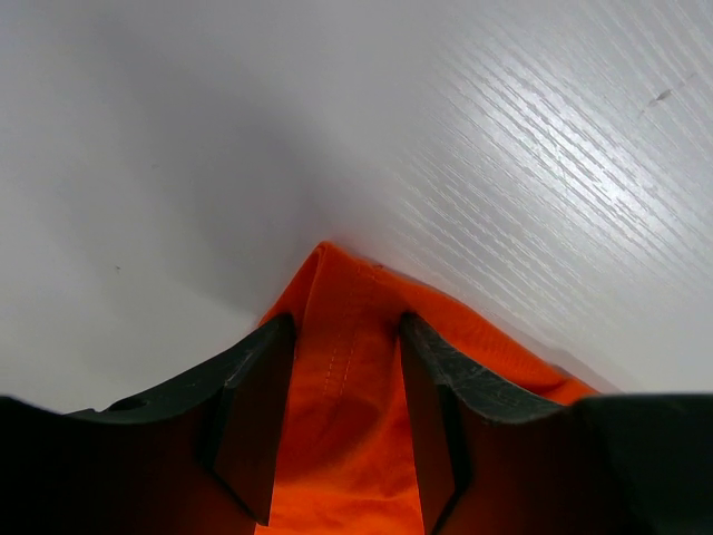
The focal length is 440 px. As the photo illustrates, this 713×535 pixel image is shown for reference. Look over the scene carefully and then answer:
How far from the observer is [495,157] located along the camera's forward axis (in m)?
0.129

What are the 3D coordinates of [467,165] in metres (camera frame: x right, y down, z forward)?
(0.032, -0.032, 0.130)

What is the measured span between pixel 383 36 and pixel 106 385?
15.5cm

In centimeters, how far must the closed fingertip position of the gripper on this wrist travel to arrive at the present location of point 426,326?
3.3

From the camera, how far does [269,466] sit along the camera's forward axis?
0.115 m

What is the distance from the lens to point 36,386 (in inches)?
6.47

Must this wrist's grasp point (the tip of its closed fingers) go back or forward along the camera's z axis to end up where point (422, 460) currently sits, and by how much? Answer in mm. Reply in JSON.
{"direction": "back", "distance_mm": 49}

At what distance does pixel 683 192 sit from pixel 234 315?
149mm

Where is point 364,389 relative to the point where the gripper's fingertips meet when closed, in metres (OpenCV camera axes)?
(0.008, 0.024, 0.003)

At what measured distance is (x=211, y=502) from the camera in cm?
7.3

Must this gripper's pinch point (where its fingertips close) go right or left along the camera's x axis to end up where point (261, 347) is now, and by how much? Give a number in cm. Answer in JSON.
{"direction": "left", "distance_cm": 1.9}

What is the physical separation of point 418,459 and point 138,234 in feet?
0.358

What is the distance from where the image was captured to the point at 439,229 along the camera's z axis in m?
0.138

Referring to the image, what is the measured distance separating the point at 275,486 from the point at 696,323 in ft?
0.538

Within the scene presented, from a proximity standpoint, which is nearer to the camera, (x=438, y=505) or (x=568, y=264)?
(x=438, y=505)

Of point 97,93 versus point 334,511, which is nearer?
point 97,93

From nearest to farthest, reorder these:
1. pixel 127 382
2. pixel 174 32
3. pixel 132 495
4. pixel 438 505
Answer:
pixel 132 495 → pixel 438 505 → pixel 174 32 → pixel 127 382

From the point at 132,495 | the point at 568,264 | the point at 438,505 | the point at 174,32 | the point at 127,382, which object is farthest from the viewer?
the point at 127,382

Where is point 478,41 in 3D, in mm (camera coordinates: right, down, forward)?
(32, -63, 118)

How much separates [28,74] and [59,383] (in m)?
0.109

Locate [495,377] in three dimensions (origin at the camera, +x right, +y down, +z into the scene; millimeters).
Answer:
(28, 21, 90)

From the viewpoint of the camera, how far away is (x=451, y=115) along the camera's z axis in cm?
12.5

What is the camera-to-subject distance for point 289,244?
141mm

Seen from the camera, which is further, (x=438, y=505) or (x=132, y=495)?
(x=438, y=505)

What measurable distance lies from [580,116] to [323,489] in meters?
0.153

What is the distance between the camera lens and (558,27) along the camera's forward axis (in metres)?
0.116

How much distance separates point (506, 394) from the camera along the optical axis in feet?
0.259
